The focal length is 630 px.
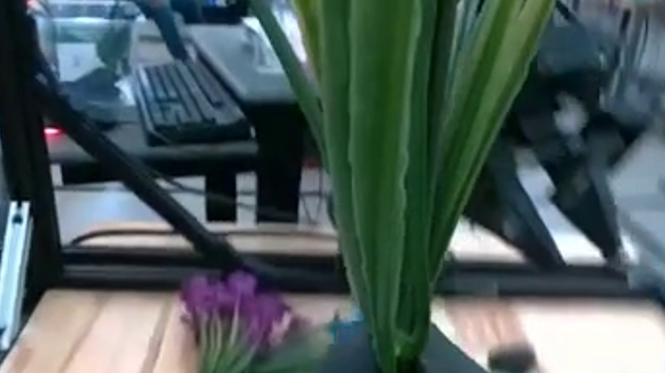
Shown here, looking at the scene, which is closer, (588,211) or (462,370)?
(462,370)

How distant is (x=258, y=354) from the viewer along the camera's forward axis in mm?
602

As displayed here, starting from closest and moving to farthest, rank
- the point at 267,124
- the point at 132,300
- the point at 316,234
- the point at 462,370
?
the point at 462,370, the point at 132,300, the point at 316,234, the point at 267,124

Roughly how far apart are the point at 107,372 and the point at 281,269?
236mm

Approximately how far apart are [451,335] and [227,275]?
26.4cm

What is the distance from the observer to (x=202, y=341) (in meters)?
0.606

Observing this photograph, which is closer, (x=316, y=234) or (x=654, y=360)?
(x=654, y=360)

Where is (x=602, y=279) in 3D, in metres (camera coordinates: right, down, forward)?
(0.338, 0.117, 0.775)

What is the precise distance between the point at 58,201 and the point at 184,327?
339mm

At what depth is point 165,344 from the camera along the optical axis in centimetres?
61.8

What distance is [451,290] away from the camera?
73.6 centimetres

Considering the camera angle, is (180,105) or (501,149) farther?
(180,105)

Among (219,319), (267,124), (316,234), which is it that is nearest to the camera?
(219,319)

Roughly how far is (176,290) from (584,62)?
19.98 inches

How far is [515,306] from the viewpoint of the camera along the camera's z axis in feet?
2.400

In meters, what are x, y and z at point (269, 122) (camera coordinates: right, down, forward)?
(-0.096, -0.095, 0.962)

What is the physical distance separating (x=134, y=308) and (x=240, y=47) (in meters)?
0.693

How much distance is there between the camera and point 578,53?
372 millimetres

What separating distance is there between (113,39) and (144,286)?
1.804 feet

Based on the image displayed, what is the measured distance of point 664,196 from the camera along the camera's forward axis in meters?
3.631

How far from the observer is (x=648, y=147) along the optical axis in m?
4.322

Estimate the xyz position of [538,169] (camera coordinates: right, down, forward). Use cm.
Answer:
(13.3, -1.1, 40.7)

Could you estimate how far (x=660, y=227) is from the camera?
3258 millimetres
